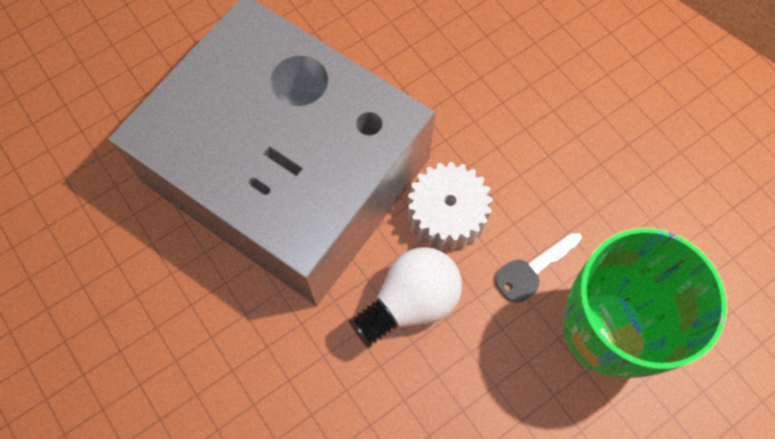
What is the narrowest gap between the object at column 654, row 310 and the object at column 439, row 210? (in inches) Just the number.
2
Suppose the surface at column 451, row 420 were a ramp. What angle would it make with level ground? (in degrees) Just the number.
0
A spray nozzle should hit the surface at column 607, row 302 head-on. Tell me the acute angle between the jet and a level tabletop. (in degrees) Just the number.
90
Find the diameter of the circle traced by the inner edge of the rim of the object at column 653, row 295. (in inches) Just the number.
2
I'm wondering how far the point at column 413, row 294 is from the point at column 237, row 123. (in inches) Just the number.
4
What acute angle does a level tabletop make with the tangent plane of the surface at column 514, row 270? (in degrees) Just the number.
0
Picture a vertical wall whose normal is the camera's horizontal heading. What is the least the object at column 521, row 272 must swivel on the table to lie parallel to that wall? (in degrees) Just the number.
35
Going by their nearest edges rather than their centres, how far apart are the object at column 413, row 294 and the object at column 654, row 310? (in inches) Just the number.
2
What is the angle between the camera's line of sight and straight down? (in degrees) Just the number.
21
